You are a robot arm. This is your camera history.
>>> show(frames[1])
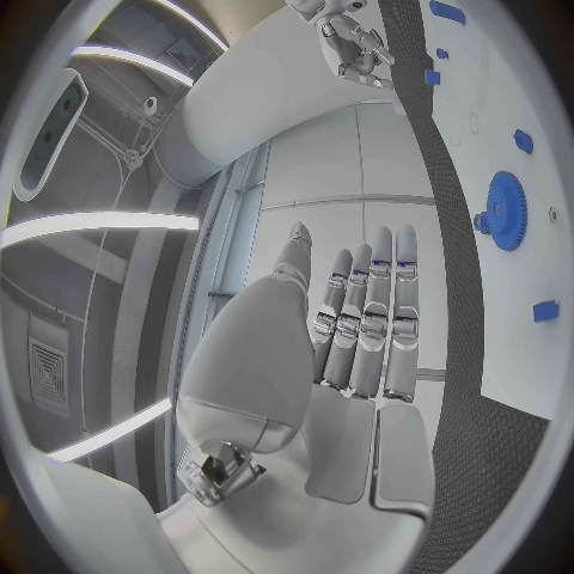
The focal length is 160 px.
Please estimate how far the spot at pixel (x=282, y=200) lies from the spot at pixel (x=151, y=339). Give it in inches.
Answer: roughly 67.0 inches
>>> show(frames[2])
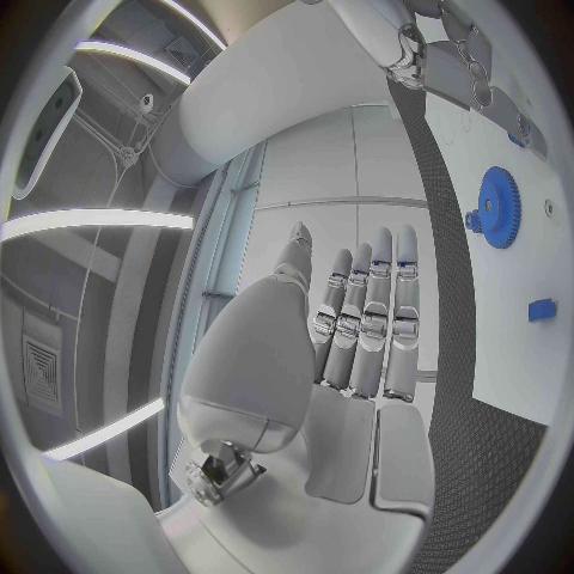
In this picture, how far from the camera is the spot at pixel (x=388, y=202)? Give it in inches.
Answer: roughly 30.6 inches
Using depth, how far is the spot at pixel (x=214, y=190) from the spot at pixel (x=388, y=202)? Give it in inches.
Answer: roughly 66.4 inches
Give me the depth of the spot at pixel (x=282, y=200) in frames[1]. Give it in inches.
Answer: roughly 43.2 inches
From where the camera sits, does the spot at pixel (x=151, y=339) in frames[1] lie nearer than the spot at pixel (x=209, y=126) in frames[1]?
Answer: no
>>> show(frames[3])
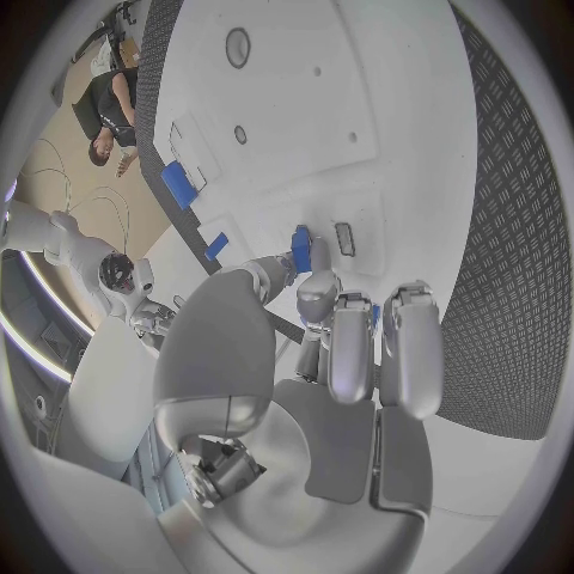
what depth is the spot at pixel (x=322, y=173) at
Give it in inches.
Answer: roughly 3.6 inches
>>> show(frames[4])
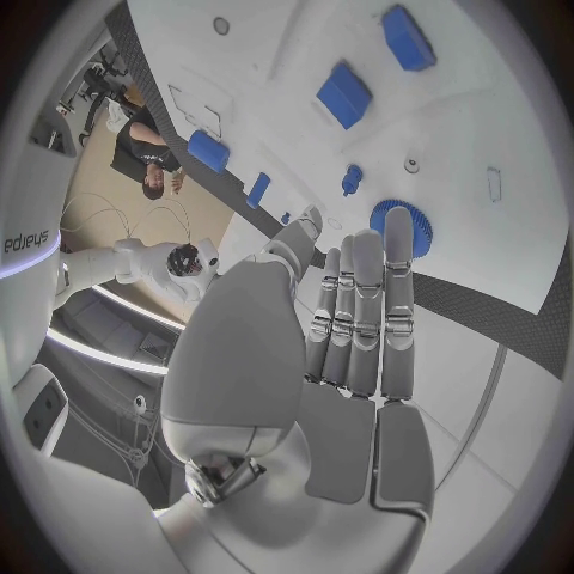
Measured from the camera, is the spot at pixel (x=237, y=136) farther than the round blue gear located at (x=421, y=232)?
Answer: yes
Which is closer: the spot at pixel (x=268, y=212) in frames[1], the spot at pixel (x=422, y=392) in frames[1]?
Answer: the spot at pixel (x=422, y=392) in frames[1]
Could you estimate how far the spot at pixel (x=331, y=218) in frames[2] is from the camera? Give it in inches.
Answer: roughly 35.5 inches
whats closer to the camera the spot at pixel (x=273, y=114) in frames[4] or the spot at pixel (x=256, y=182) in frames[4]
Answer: the spot at pixel (x=273, y=114) in frames[4]
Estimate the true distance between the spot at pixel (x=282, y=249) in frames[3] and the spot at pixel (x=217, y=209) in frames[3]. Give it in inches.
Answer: roughly 4.7 inches
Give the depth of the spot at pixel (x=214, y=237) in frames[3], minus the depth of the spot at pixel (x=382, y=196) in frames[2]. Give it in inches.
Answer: -21.4 inches
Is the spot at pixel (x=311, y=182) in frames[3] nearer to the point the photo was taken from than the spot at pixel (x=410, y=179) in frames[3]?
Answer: no
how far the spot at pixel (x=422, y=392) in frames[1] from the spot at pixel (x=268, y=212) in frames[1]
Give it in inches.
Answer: roughly 51.3 inches
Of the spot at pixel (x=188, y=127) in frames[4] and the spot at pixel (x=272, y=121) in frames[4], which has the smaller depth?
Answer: the spot at pixel (x=272, y=121) in frames[4]
